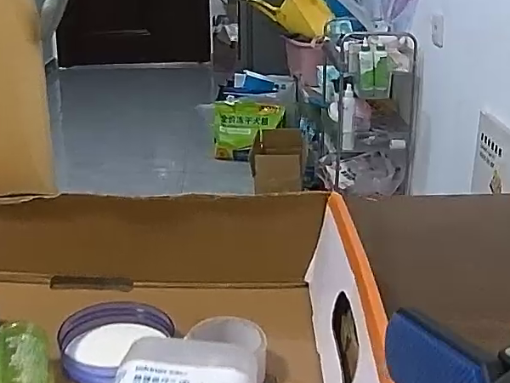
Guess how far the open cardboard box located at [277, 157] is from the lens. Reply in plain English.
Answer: 82.5 inches from the camera.
